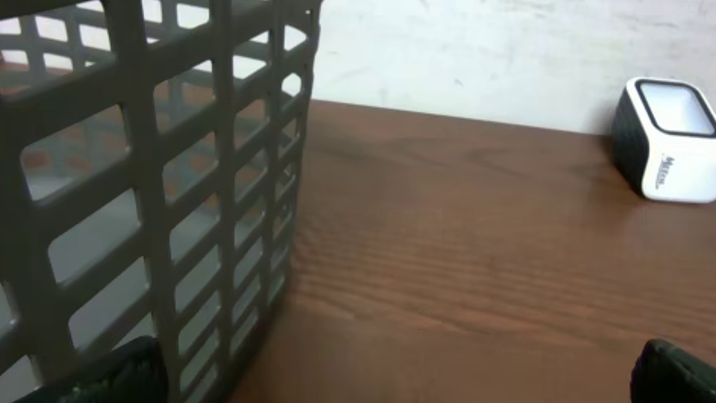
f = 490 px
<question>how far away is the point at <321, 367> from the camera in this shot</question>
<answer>29.1 centimetres</answer>
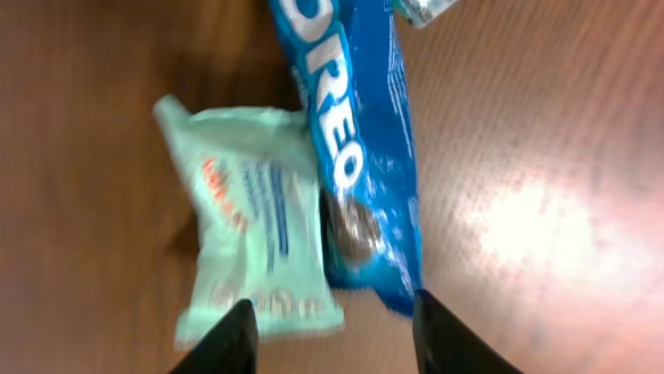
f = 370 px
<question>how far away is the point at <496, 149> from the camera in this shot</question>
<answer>18.9 centimetres</answer>
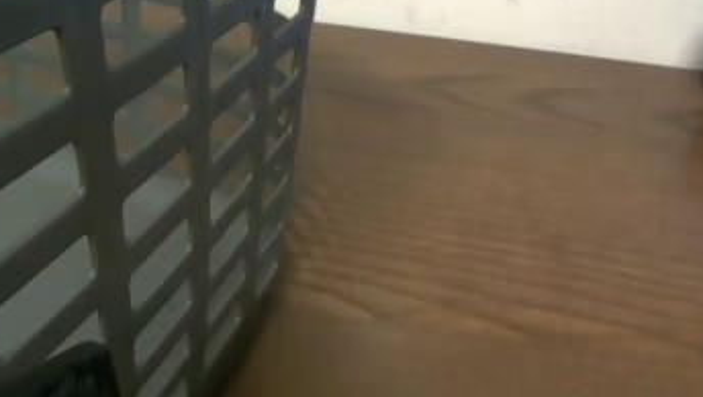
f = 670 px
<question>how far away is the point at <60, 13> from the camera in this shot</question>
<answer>11.7 centimetres</answer>
